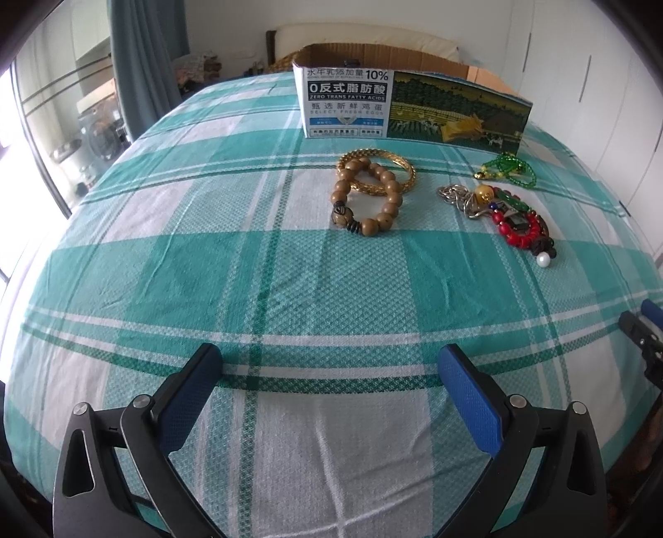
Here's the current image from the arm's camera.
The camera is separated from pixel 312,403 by 0.10 m.
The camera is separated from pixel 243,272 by 0.14 m.
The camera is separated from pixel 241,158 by 0.22 m.
